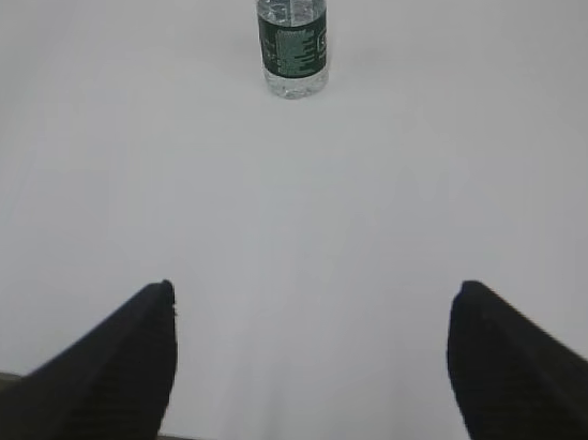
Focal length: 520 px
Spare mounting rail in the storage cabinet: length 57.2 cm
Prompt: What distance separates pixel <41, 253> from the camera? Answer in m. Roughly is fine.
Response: 0.40

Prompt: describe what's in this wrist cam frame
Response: A clear bottle with a dark green label stands on a plain white surface, cut off by the top edge, with two dark gripper fingers at the bottom corners.

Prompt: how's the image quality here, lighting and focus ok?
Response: Lighting is soft and even, but the image is a bit soft and low-res.

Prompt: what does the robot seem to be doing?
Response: Probably approaching something to grasp it

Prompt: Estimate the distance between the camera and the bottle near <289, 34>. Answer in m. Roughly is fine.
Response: 0.42

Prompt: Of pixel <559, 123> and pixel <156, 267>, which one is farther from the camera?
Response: pixel <559, 123>

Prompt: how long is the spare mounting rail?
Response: 57.2 cm

